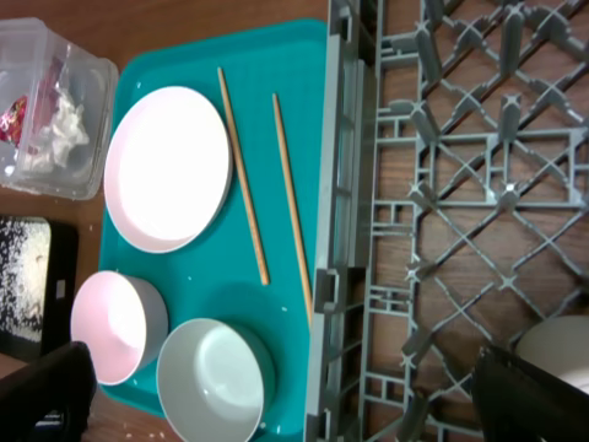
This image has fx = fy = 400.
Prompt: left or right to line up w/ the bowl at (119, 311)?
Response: left

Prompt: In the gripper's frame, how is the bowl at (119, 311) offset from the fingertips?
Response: left by 19.0 centimetres, then down by 21.7 centimetres, then forward by 30.2 centimetres

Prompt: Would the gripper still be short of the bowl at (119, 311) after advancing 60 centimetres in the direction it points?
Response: nope

